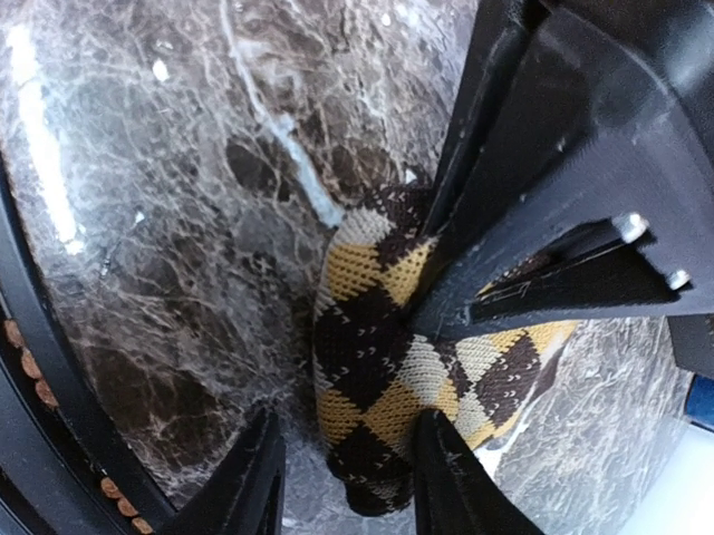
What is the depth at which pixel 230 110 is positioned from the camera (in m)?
0.082

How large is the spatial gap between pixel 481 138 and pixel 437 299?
3.3 centimetres

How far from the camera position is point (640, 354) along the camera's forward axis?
0.218m

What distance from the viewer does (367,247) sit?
0.085m

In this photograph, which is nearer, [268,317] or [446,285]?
[446,285]

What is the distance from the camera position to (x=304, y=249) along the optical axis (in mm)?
95

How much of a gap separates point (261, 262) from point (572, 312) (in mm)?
72

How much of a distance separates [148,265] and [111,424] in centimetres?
4.3

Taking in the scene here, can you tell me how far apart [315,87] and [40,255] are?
3.08 inches

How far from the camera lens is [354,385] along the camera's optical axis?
8.7 centimetres

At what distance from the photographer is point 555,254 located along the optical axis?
0.263 feet

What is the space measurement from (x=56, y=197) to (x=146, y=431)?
0.061 m

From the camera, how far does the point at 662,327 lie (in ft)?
0.776

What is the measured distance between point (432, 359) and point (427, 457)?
0.083ft

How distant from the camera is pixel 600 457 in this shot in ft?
0.714

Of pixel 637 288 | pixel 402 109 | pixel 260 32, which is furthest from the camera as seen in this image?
pixel 402 109

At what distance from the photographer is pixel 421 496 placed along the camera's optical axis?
0.259ft

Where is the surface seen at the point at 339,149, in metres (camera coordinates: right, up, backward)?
(-0.002, 0.030, -0.096)

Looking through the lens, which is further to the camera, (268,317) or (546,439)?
(546,439)

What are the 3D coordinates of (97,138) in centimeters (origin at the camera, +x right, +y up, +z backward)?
(-5.6, 2.8, -7.0)

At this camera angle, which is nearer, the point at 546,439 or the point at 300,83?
the point at 300,83

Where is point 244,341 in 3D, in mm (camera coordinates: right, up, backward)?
(-25, -19, -92)

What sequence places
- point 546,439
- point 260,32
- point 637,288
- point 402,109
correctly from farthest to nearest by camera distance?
1. point 546,439
2. point 402,109
3. point 260,32
4. point 637,288
